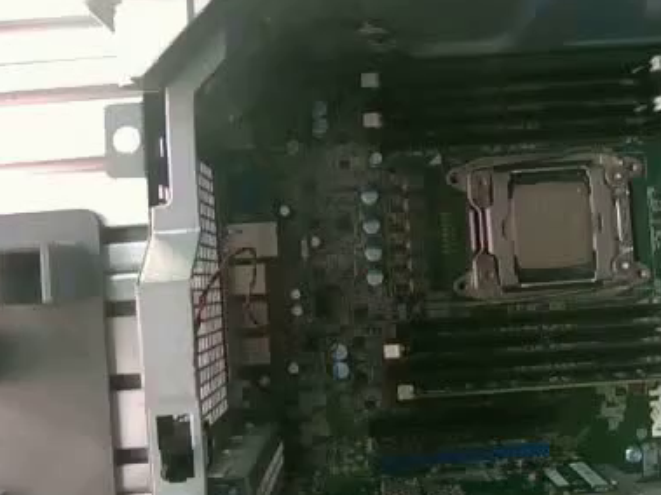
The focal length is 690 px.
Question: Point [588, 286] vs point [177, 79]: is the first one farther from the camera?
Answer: Yes.

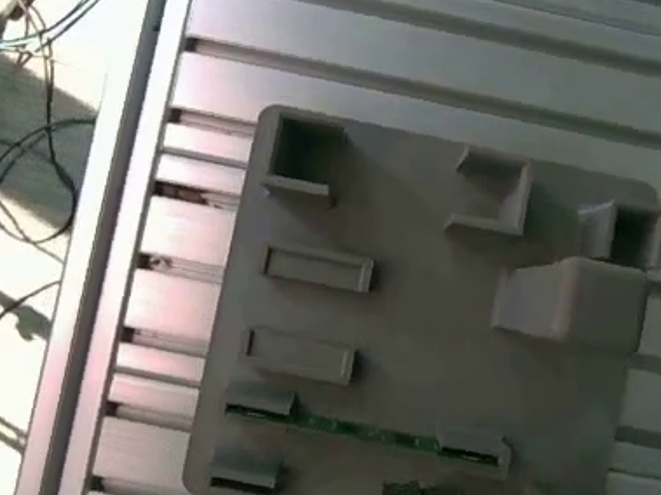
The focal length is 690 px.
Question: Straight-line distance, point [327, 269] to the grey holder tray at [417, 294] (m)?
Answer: A straight line from point [327, 269] to the grey holder tray at [417, 294] would be 0.05 m long.

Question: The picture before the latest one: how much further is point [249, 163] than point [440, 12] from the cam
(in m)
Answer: Seen from the camera, point [249, 163] lies further off than point [440, 12] by about 0.05 m.

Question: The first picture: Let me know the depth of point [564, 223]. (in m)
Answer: Point [564, 223] sits 0.35 m from the camera.

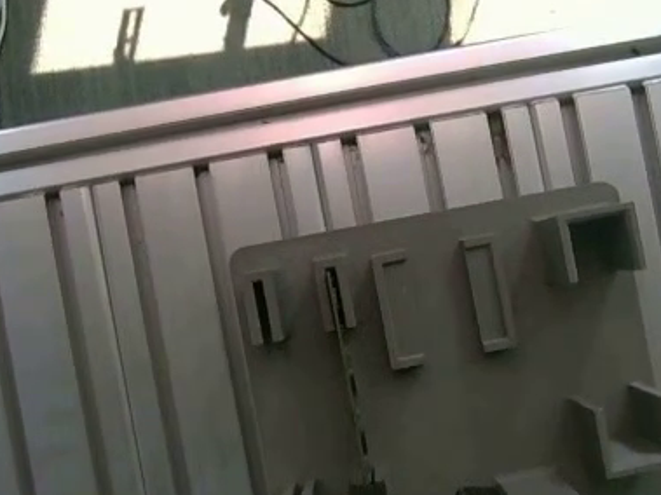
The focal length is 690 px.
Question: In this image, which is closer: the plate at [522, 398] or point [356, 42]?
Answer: Looking at the plate at [522, 398] and point [356, 42], the camera sits closer to the plate at [522, 398].

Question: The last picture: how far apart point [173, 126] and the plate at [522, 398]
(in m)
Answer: The estimated distance from the plate at [522, 398] to point [173, 126] is 0.23 m.

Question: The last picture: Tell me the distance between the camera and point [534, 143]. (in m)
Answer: Looking through the camera, point [534, 143] is about 0.36 m away.

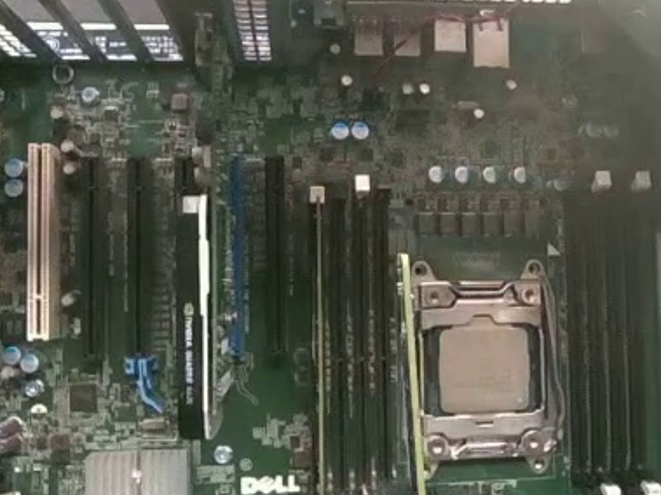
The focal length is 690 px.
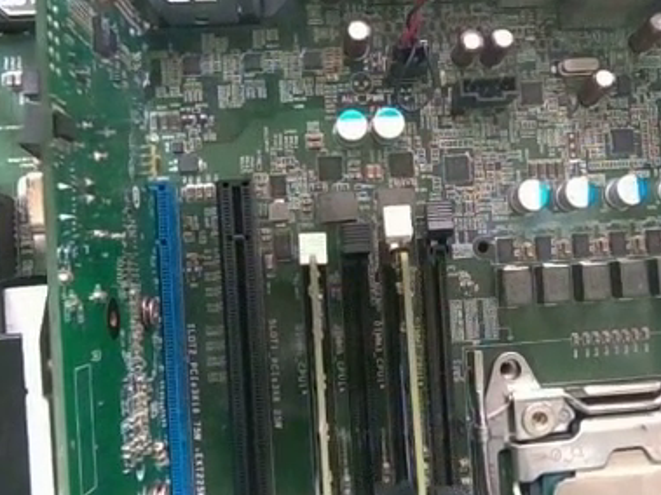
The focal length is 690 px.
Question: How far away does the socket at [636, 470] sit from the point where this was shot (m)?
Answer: The distance between the lens and the socket at [636, 470] is 0.17 m.

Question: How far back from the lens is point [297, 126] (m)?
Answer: The range from the camera to point [297, 126] is 0.18 m.

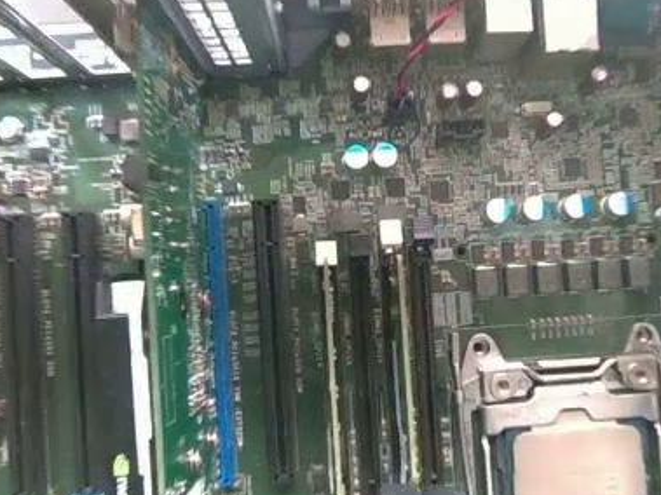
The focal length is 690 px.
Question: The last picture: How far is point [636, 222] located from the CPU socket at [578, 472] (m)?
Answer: The direct distance between point [636, 222] and the CPU socket at [578, 472] works out to 0.09 m.

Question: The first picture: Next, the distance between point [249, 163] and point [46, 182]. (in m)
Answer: The Euclidean distance from point [249, 163] to point [46, 182] measures 0.11 m.

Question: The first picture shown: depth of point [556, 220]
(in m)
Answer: Point [556, 220] sits 0.35 m from the camera.

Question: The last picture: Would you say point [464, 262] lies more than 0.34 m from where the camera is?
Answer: No.

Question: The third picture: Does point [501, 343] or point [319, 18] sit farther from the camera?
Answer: Of point [501, 343] and point [319, 18], the camera is farther from point [319, 18].

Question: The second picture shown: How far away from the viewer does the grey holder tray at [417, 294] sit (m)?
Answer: The scene depth at the grey holder tray at [417, 294] is 0.36 m.

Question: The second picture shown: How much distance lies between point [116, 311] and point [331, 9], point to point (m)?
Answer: Point [116, 311] and point [331, 9] sit about 0.20 m from each other.

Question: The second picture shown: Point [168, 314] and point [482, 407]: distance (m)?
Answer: Measured in 3D, the distance from point [168, 314] to point [482, 407] is 0.17 m.

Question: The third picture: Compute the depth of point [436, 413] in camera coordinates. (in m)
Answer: Relative to the camera, point [436, 413] sits at a depth of 0.35 m.

